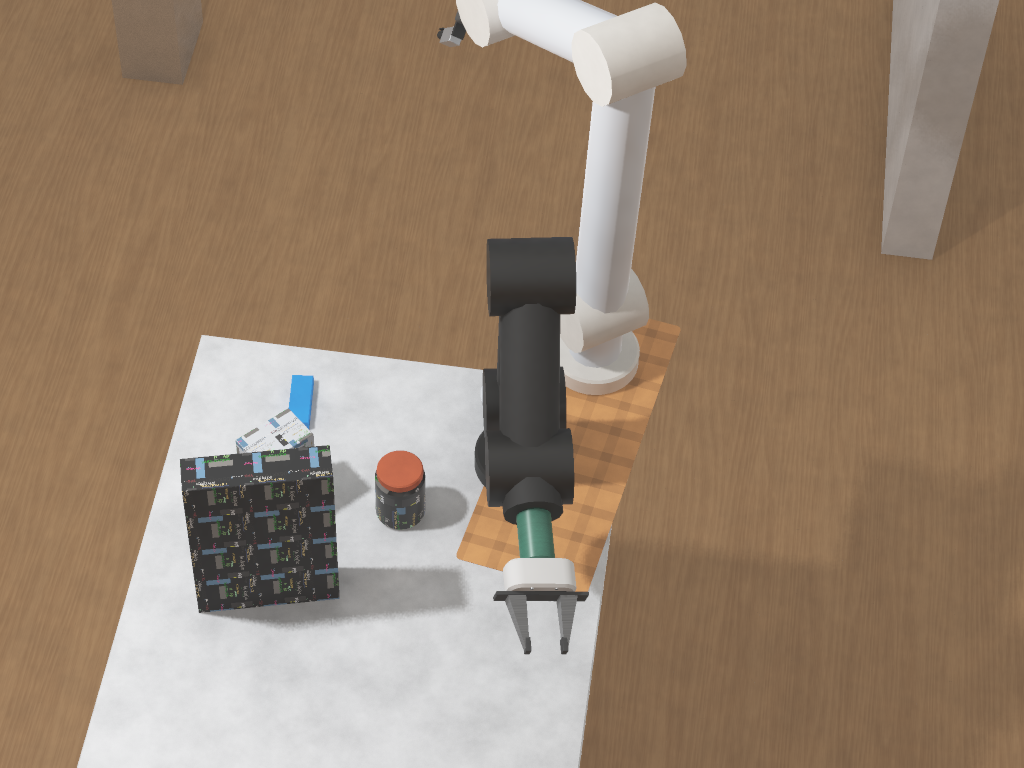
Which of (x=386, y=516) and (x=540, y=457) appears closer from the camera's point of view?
(x=540, y=457)

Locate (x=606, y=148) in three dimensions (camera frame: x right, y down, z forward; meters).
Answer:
(0.130, -0.325, 3.165)

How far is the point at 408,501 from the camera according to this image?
10.934 ft

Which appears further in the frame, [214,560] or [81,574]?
[81,574]

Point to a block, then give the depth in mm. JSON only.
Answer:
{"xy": [302, 397], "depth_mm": 3516}

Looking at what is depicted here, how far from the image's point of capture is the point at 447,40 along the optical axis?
3.522 metres

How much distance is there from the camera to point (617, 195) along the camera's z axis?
3.234 m

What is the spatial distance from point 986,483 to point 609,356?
1353 mm

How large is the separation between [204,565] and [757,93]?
2.480 meters

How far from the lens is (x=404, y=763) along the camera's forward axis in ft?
10.327

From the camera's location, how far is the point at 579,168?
16.768ft

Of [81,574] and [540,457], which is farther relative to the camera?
[81,574]

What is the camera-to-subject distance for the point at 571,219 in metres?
5.014

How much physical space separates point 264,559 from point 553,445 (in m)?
0.441

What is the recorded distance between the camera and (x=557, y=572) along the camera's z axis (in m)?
3.070

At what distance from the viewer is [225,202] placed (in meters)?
5.015

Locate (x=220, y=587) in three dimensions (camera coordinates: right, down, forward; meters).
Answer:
(-0.412, 0.288, 3.246)

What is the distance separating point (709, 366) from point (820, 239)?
447mm
